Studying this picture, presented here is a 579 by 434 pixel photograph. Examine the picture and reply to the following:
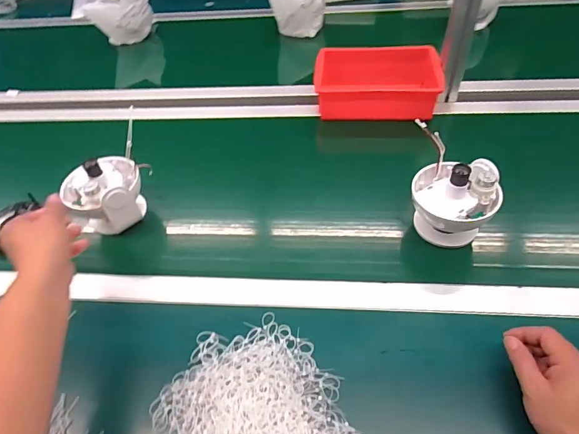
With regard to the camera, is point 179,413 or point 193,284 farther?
point 193,284

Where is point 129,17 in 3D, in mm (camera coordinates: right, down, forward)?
(-420, -522, 1047)

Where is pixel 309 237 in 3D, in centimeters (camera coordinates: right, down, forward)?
(3.2, 3.3, 62.7)

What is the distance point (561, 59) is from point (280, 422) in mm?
1523

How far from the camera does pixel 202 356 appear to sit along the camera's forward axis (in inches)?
19.24

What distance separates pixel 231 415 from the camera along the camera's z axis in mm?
414

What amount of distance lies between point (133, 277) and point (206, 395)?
324 mm

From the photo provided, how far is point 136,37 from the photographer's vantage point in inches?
42.85

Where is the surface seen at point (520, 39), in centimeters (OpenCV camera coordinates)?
(80.4, -61.8, 138.1)

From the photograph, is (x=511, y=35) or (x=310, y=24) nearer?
(x=310, y=24)

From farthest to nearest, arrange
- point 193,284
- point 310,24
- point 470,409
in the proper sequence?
point 310,24 → point 193,284 → point 470,409

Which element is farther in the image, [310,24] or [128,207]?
[310,24]

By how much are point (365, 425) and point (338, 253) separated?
0.302 meters

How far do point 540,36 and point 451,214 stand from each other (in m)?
1.203

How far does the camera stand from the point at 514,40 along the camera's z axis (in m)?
1.390

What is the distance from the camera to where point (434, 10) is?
111.2 centimetres

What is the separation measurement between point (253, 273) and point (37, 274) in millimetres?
385

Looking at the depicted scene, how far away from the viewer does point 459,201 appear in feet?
1.769

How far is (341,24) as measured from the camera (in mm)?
1239

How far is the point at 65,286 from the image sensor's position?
450mm

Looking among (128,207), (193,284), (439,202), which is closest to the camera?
(439,202)

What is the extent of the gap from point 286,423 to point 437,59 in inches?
27.16

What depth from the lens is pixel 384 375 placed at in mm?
461
